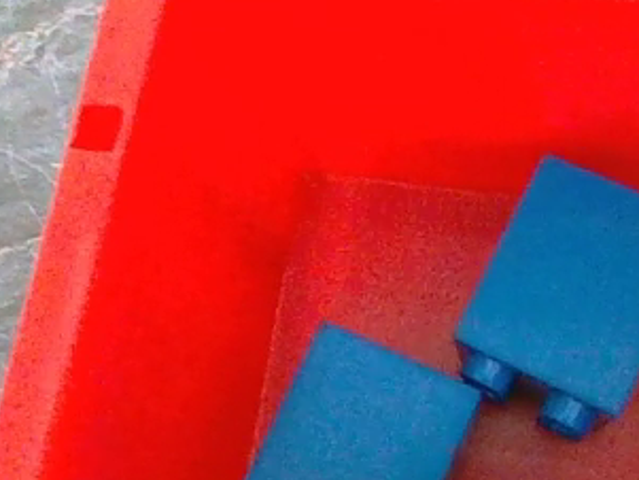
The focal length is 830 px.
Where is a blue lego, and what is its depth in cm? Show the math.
Pixel: (589, 266)
Edges: (535, 380), (624, 188)
Size in pixels = √((624 - 535)² + (380 - 188)²) = 212 px
Actual size ≈ 3.8 cm
Distance = focal length × actual size / size in pixels = 830 × 3.8 / 212 = 14.9 cm
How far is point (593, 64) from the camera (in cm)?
12.5
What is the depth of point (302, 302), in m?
0.185
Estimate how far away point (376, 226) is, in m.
0.186
